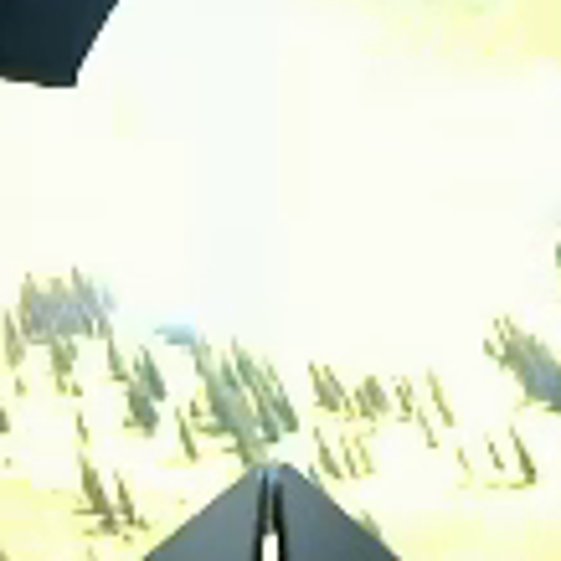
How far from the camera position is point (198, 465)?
1.688 feet

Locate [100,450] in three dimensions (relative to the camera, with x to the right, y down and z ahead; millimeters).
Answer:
(-76, 72, 517)

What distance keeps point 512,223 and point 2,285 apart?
230 mm

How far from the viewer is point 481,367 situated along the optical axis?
1.761 ft

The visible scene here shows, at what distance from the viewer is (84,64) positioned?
0.528 meters

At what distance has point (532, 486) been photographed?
0.518 meters

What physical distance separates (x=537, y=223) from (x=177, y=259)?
0.164 metres

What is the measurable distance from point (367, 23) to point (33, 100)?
0.164 metres

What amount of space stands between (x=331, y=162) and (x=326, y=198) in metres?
0.019

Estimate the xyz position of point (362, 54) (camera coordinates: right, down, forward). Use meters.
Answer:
(0.039, -0.108, 0.596)

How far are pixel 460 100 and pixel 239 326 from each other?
15.6cm

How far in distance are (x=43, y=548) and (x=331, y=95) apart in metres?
0.247

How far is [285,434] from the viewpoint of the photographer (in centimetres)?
52.1

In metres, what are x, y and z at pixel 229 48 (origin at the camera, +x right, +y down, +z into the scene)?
(-0.025, -0.110, 0.593)

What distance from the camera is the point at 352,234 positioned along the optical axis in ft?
1.833

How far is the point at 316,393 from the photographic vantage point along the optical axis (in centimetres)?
52.8

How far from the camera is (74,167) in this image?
56.5 centimetres

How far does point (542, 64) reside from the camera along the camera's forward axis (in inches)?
23.53
